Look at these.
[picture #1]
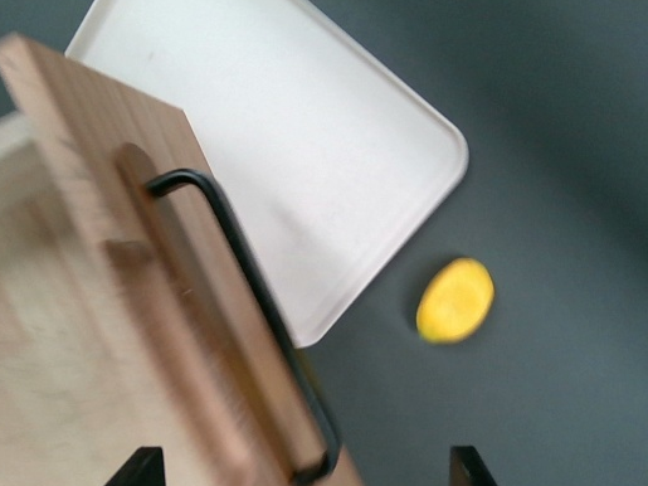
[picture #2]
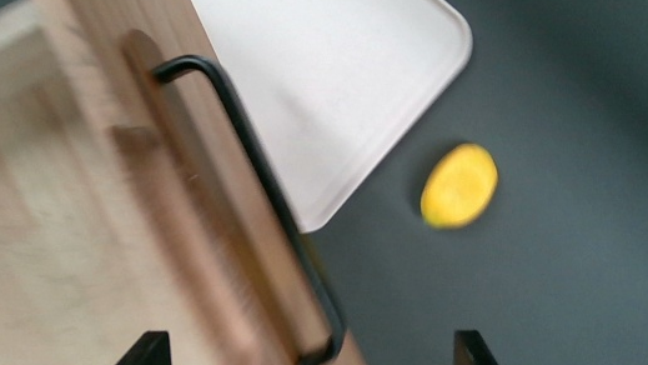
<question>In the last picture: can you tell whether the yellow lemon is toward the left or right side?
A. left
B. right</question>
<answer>B</answer>
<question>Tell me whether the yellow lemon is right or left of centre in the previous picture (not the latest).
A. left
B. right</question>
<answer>B</answer>
